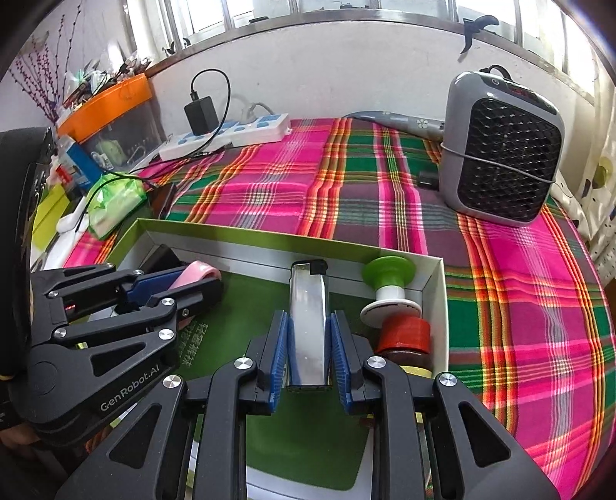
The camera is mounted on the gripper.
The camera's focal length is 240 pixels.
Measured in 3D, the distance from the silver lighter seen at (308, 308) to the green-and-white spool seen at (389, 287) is 4 cm.
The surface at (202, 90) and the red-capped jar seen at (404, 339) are 56 cm apart.
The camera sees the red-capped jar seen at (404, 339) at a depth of 10 cm.
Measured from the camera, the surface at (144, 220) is 17 cm away.
